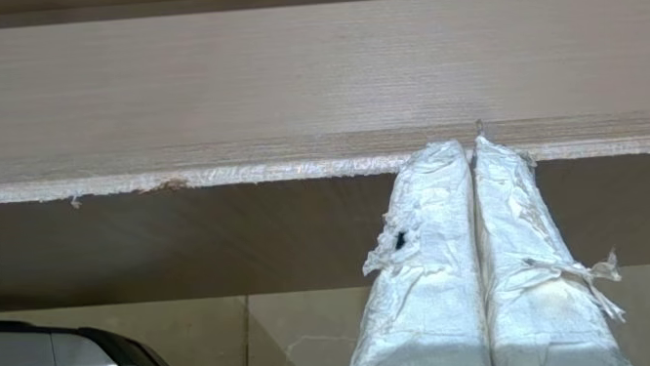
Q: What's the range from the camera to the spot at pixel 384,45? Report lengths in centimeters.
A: Depth: 43cm.
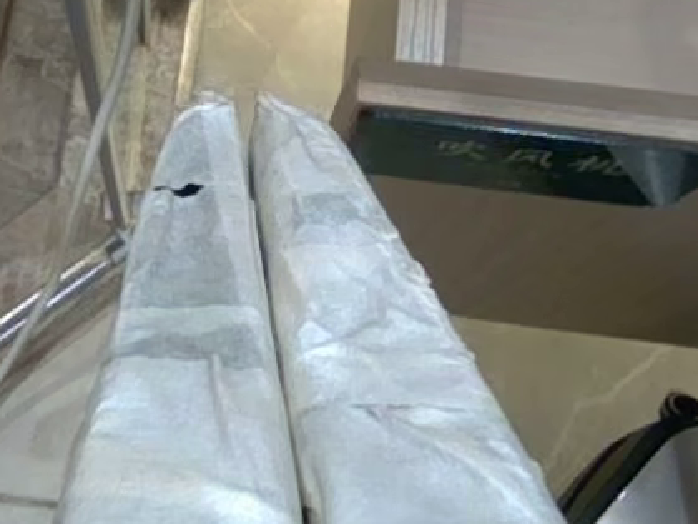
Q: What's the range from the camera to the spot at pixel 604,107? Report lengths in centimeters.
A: Depth: 28cm.
